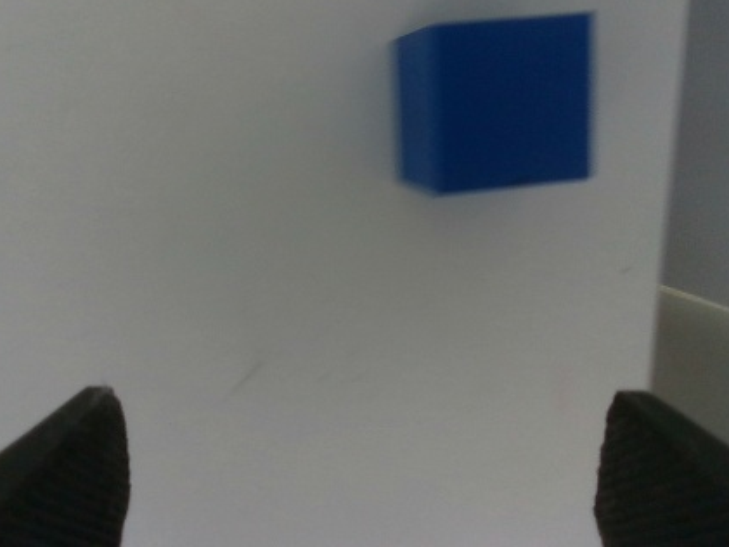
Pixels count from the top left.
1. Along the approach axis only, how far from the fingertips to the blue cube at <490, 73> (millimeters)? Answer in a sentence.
The approach-axis offset between the TCP and the blue cube at <490, 73> is 132 mm.
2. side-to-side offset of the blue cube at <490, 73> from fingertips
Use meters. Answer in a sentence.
Seen from the wrist camera, the blue cube at <490, 73> is offset from the fingertips by 0.042 m to the right.
